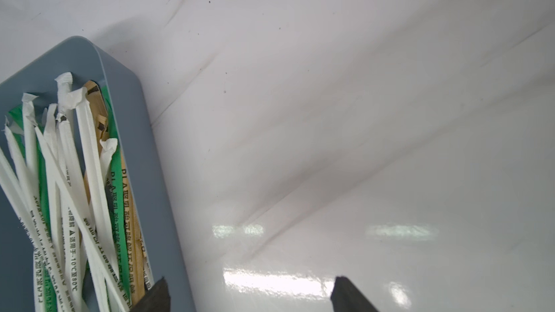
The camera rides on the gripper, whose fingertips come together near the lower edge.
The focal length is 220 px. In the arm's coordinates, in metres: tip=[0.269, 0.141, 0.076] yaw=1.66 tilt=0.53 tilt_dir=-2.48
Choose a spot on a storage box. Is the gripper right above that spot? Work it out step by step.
Storage box: pixel (0, 237)
Spot straight below the gripper: (280, 248)
Offset right in the picture: about -0.254 m
Offset up in the picture: about -0.008 m (measured in the arm's xy plane; from this camera angle, the point appears above the landing spot)
Picture right, in the arm's axes = (cos(yaw), sin(yaw)) = (cos(1.66), sin(1.66)) = (-0.089, 0.996)
Picture up, in the arm's axes = (-sin(yaw), cos(yaw)) = (-0.996, -0.089)
Move = offset right * picture right + offset up * picture up = -0.254 * (-0.089, 0.996) + (-0.008) * (-0.996, -0.089) = (0.031, -0.252) m
Goal = tip + move = (0.269, 0.141) + (0.031, -0.252) = (0.300, -0.111) m
Length of the move = sqrt(0.031^2 + (-0.252)^2) = 0.254 m
Lined up (within 0.02 m)? 0.254 >= 0.02, so no
